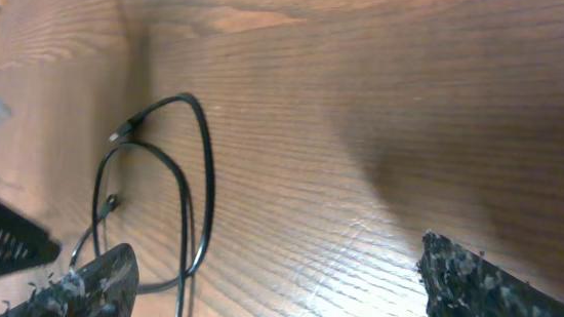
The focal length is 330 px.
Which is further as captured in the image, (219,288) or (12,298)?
(12,298)

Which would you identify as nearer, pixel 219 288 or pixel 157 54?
pixel 219 288

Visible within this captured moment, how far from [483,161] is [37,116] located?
531 millimetres

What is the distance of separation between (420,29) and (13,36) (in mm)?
757

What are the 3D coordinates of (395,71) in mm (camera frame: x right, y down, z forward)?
(51, -40, 153)

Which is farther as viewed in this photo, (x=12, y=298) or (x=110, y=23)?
(x=12, y=298)

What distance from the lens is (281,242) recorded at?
0.18m

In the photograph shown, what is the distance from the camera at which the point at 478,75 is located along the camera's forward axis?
0.13 meters

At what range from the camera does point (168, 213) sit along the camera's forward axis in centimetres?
23.8

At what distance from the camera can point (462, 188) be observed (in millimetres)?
130

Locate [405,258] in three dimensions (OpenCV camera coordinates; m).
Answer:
(0.051, 0.041, 0.138)

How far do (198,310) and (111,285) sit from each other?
0.14 meters

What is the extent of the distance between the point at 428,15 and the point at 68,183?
1.226 feet

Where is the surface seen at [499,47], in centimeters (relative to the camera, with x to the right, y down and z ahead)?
(8.3, -4.2, 12.9)

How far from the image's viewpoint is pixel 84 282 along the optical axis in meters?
0.07

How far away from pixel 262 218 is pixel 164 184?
3.88 inches

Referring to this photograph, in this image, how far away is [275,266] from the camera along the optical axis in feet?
0.58

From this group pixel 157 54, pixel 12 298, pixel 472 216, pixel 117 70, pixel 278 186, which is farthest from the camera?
pixel 12 298

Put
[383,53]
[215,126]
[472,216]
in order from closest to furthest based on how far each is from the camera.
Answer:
[472,216] → [383,53] → [215,126]

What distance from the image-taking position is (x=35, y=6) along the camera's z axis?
21.43 inches

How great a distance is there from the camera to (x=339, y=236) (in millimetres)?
157

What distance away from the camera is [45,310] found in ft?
0.20

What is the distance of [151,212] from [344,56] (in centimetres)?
18.1
